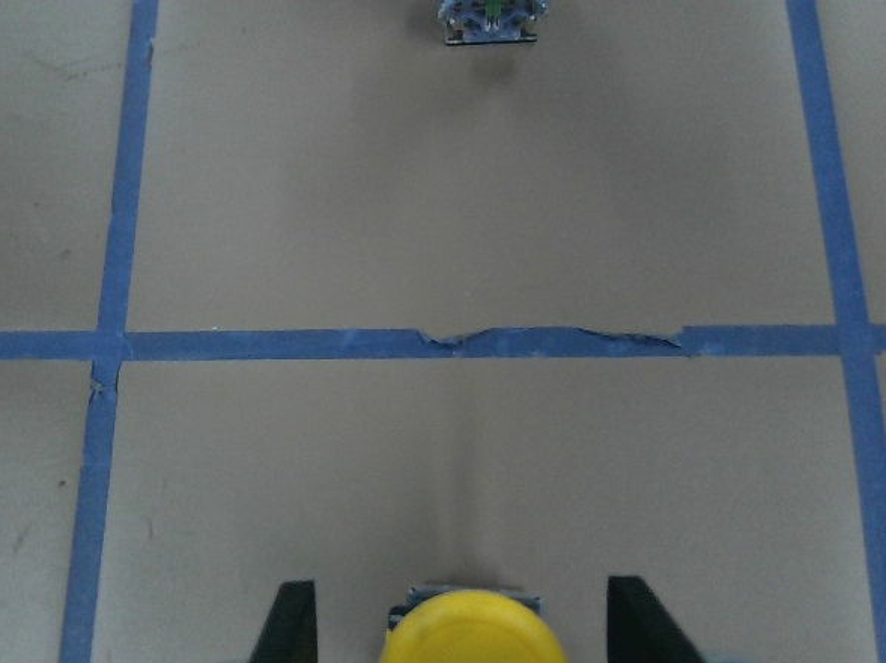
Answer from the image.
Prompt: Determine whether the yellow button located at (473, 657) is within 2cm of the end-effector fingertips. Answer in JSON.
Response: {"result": false}

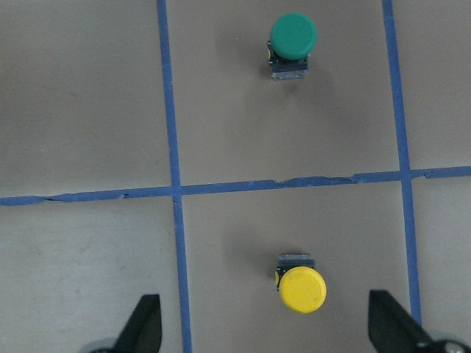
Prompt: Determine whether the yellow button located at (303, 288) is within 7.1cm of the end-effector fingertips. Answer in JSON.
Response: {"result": false}

